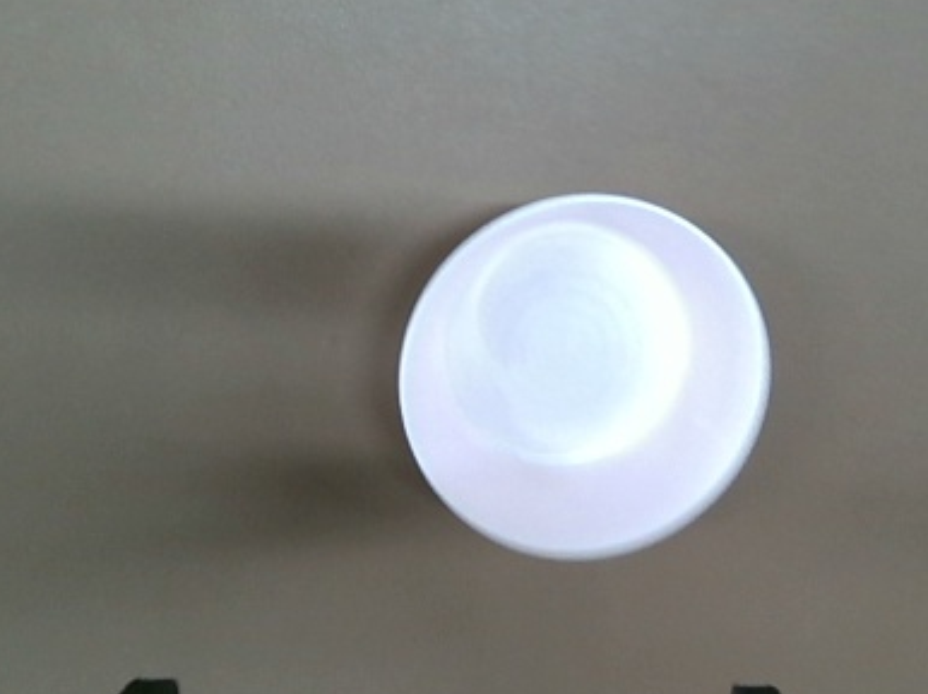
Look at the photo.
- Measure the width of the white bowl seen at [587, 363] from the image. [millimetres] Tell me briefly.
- Side to side, the width of the white bowl seen at [587, 363] is about 129 mm.
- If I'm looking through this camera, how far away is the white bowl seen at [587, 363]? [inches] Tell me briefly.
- Looking through the camera, the white bowl seen at [587, 363] is about 13.2 in away.
